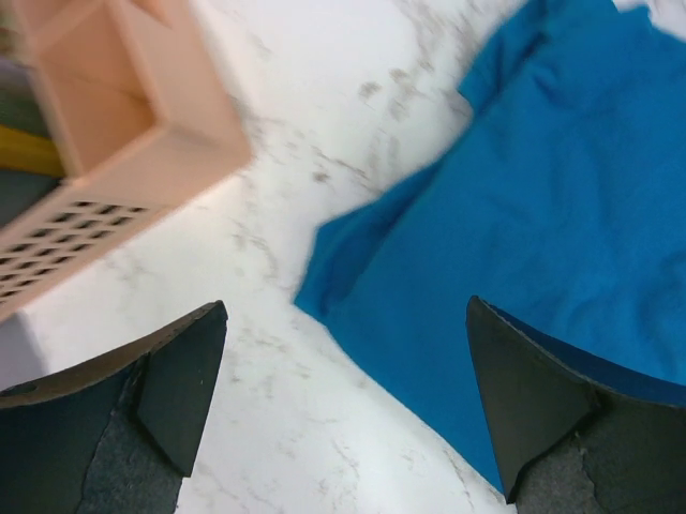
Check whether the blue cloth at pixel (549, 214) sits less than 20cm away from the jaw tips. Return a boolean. True
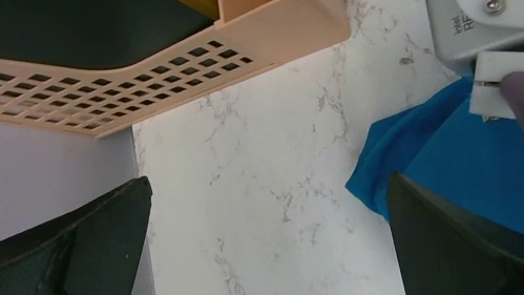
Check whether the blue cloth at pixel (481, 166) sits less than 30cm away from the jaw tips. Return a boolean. True
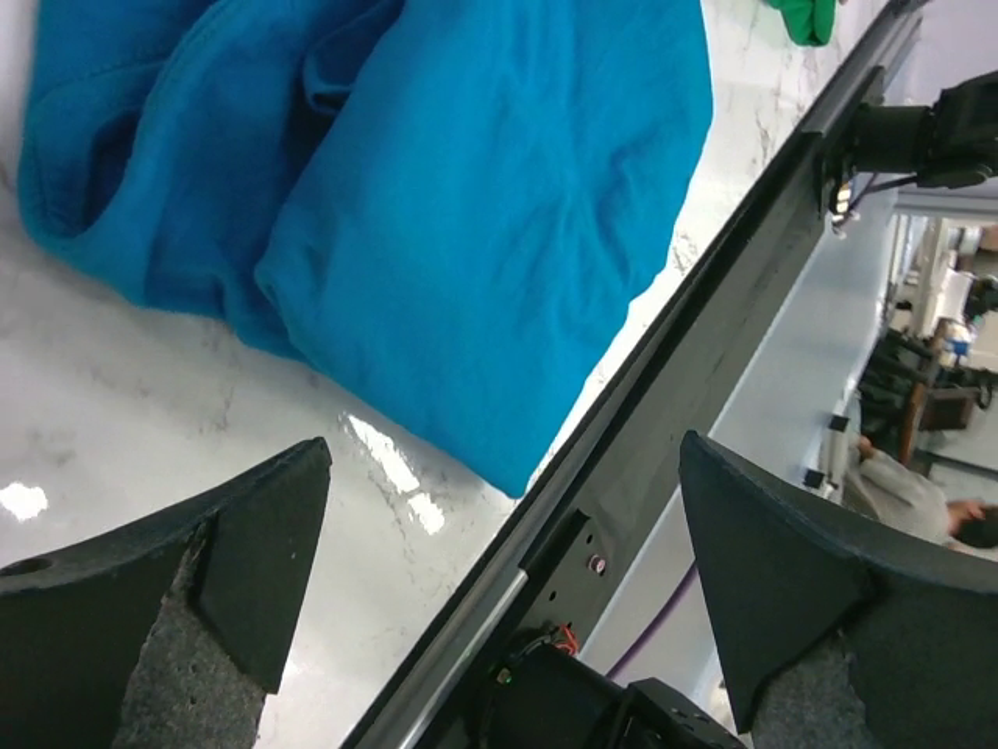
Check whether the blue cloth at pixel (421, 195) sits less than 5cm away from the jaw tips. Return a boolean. False
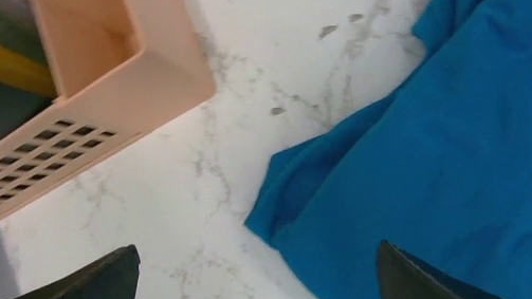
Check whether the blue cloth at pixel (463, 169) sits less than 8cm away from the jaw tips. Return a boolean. False
